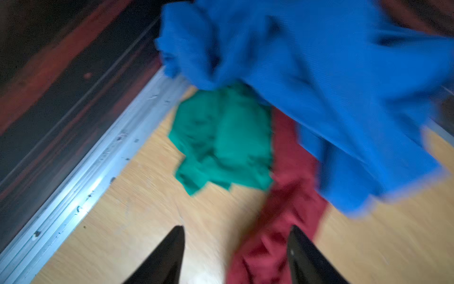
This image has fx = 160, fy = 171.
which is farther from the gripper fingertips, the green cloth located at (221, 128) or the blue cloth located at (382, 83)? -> blue cloth
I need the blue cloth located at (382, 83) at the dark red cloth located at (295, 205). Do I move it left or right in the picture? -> left
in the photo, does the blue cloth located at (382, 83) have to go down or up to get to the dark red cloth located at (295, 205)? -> down
